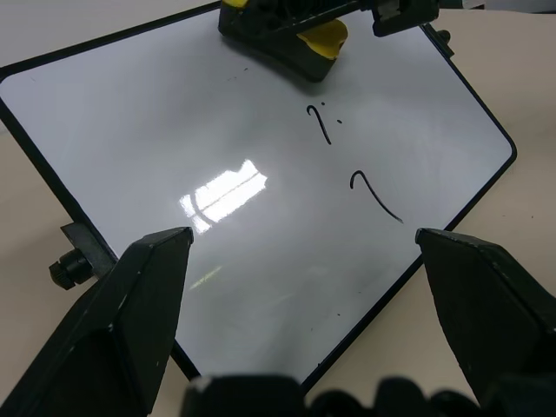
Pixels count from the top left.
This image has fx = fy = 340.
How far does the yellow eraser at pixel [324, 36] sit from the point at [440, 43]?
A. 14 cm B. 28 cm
A.
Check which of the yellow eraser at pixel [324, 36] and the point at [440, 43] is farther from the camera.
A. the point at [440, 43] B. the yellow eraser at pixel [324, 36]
A.
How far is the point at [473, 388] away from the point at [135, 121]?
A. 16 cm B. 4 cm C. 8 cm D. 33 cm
A.
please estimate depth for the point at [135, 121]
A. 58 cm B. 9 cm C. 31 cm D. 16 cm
D.
